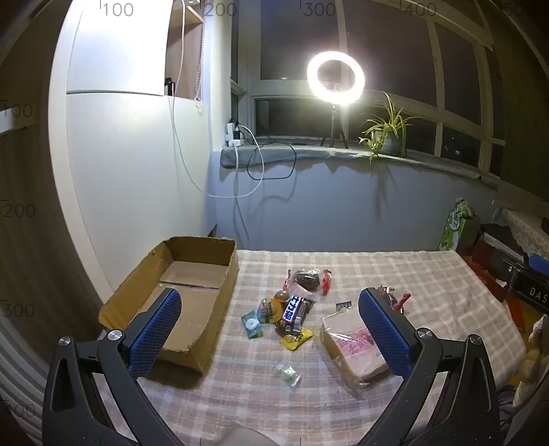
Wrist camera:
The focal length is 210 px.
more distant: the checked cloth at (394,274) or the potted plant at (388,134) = potted plant
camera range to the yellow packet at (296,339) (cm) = 27
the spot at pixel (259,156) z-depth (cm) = 79
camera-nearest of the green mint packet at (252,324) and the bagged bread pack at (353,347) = bagged bread pack
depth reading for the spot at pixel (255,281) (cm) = 40
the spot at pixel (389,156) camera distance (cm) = 73
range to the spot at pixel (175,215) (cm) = 58
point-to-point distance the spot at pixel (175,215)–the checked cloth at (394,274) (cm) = 59
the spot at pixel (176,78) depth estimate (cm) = 63
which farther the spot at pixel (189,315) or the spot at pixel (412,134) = spot at pixel (412,134)
